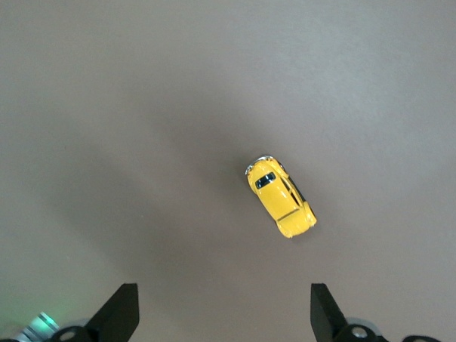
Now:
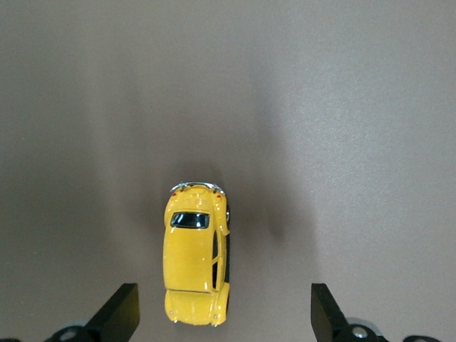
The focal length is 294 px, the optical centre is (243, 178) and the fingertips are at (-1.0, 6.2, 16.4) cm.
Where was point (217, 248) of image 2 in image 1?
[287, 185]
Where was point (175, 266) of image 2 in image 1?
[272, 207]
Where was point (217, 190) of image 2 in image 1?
[268, 158]
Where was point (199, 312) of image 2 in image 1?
[300, 223]
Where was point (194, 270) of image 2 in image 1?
[283, 203]
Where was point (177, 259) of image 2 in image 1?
[271, 203]
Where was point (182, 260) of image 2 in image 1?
[274, 202]
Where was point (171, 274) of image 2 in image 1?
[273, 212]
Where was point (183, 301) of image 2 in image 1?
[288, 222]
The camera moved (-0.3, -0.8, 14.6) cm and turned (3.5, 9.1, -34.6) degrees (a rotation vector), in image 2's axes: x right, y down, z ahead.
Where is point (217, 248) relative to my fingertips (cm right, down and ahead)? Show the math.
In image 1: (287, 185)
Lens distortion: small
Without the rotation = (287, 185) rotated by (-3.5, -9.1, 34.6) degrees = (226, 212)
Parallax in y = 212 - 248 = -36 px
Pixels from centre = 212 - 178 = 34 px
Depth = (focal length × move down - pixels from centre × move ahead) / parallax = (294 × (-0.8) - 34 × 14.6) / (-36) = (-235.2 - 496.4) / (-36) = -731.6 / (-36) = 20.3 cm
Right of the camera = (x - centre x) × depth / focal length = (217 - 243) × 20.3 / 294 = -1.8 cm
Down from the camera = (y - centre y) × depth / focal length = (248 - 178) × 20.3 / 294 = 4.8 cm
From the fingertips = (right, down, depth) - fingertips = (-1.8, 4.8, 20.3) - (-1.0, 6.2, 16.4) = (-0.8, -1.4, 3.9) cm
Between the fingers? no
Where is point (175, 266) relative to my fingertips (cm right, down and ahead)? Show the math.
In image 1: (272, 207)
Lens distortion: small
Without the rotation = (272, 207) rotated by (-3.5, -9.1, 34.6) degrees = (201, 222)
Parallax in y = 222 - 266 = -44 px
Pixels from centre = 222 - 178 = 44 px
Depth = (focal length × move down - pixels from centre × move ahead) / parallax = (294 × (-0.8) - 44 × 14.6) / (-44) = (-235.2 - 642.4) / (-44) = -877.6 / (-44) = 19.9 cm
Right of the camera = (x - centre x) × depth / focal length = (175 - 243) × 19.9 / 294 = -4.6 cm
Down from the camera = (y - centre y) × depth / focal length = (266 - 178) × 19.9 / 294 = 6.0 cm
From the fingertips = (right, down, depth) - fingertips = (-4.6, 6.0, 19.9) - (-1.0, 6.2, 16.4) = (-3.6, -0.2, 3.5) cm
Between the fingers? no
